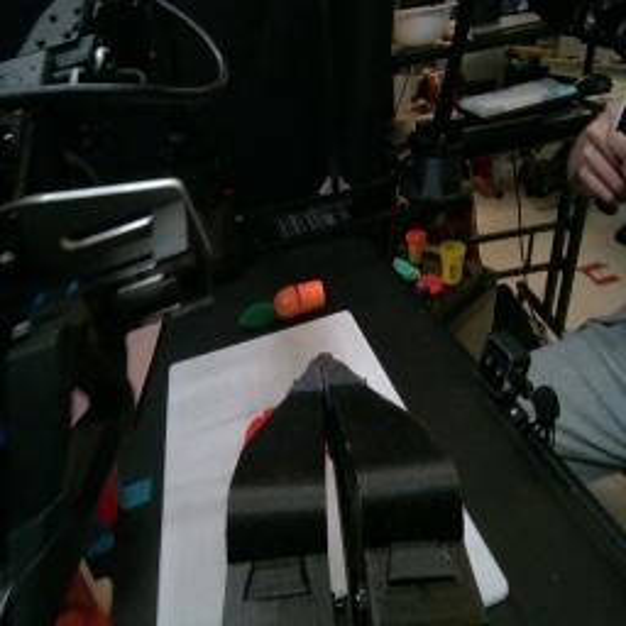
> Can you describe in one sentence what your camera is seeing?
A black gripper reaches over a white board on a dark table, with an orange toy carrot, small colourful tubs and robot equipment around it, and a person partly visible on the right.
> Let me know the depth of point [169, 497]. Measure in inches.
14 inches.
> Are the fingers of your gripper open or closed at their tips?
Closed, or nearly so
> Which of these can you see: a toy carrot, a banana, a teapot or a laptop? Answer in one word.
Carrot
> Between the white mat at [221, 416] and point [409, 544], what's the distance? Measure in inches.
15 inches.
